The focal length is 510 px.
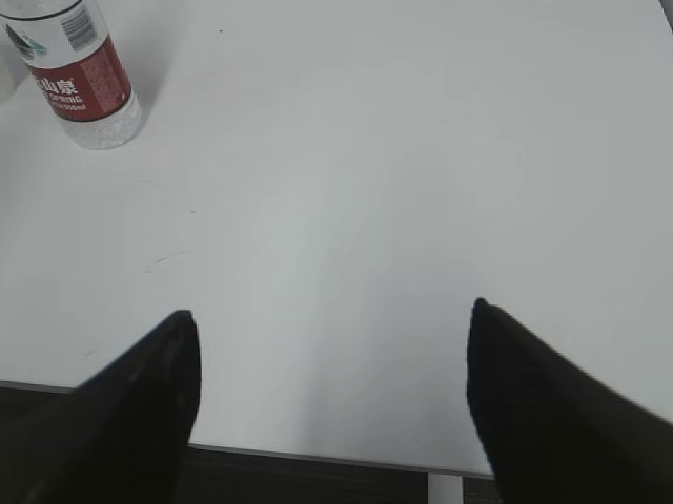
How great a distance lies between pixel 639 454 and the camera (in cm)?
6.5

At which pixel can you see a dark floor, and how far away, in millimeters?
(317, 482), 284 millimeters

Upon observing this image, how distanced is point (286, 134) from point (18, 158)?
0.20m

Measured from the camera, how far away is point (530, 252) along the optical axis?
34.8 cm

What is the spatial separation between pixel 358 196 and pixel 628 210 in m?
0.19

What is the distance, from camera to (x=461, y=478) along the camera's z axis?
285 mm

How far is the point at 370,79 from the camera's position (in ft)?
1.42

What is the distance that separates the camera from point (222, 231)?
35.9cm

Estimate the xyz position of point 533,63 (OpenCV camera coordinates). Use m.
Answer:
(0.165, -0.144, 0.441)

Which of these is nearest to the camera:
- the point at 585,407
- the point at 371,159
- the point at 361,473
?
the point at 585,407

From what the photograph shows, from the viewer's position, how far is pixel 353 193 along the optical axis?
1.230 ft

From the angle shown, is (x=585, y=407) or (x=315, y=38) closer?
(x=585, y=407)

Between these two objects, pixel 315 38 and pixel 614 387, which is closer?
pixel 614 387

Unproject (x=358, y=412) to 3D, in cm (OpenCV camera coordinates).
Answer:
(1.1, 10.3, 29.7)

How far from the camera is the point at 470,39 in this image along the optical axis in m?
0.46

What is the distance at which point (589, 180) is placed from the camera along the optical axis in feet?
1.24

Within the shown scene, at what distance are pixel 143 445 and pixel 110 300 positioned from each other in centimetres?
26.9

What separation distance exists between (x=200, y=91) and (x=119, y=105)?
80 millimetres
